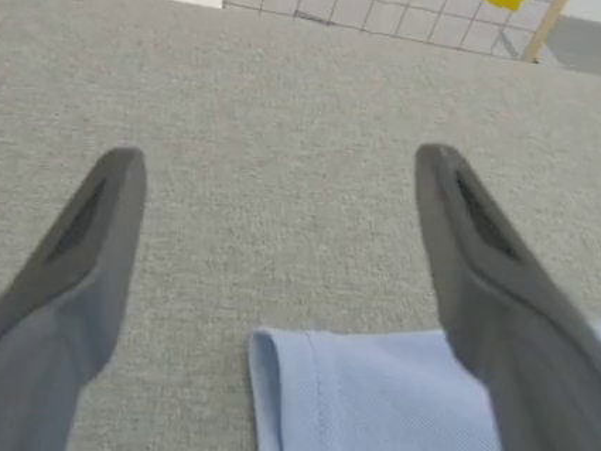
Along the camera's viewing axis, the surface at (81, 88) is 29 centimetres out.
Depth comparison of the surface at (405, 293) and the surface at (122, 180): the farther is the surface at (405, 293).
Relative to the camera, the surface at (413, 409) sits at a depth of 23 centimetres.
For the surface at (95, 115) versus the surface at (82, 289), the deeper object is the surface at (95, 115).
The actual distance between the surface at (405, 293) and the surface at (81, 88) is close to 16 centimetres.
